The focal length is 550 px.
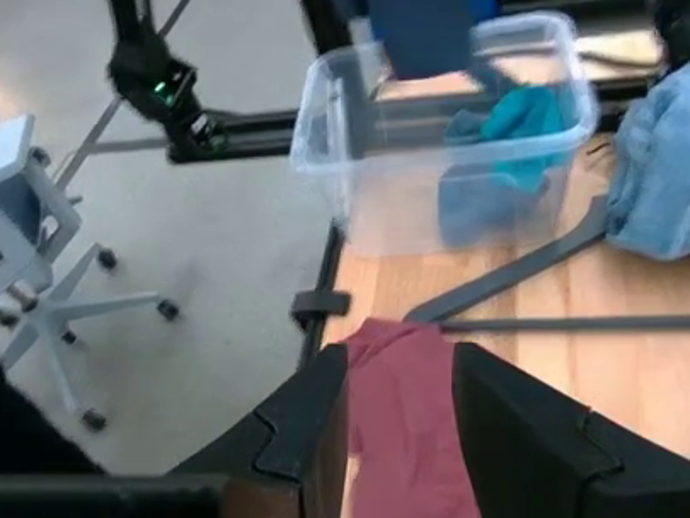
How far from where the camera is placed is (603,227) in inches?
21.02

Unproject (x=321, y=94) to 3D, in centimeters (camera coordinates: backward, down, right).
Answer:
(-58.5, -17.4, -2.5)

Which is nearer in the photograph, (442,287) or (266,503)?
(266,503)

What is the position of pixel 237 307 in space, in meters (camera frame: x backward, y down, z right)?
(-1.714, 0.152, -0.335)

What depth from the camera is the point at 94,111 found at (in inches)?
106.59

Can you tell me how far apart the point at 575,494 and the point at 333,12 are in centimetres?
58.3

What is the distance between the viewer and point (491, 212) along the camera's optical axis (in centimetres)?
51.8

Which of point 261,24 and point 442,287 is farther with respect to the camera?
point 261,24

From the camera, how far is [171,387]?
158.8 centimetres

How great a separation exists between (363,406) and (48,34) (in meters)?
3.756

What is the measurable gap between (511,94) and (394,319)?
0.831 ft

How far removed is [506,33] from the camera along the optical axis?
54.6cm

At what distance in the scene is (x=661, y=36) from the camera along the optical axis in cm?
54.8

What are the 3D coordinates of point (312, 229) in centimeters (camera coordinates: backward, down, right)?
(-184.8, -9.9, -10.8)

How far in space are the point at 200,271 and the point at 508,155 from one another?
154.8 centimetres

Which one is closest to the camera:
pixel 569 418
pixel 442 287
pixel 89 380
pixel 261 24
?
pixel 569 418

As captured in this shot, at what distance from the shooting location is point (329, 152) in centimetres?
58.2

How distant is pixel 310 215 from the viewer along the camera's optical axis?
1.891 metres

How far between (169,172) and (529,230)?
1968mm

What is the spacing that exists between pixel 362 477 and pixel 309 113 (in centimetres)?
33.9

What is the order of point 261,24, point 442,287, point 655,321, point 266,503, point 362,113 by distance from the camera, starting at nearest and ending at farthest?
point 266,503, point 655,321, point 442,287, point 362,113, point 261,24

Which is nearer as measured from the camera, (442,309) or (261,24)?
(442,309)

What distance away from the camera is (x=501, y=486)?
0.079 m
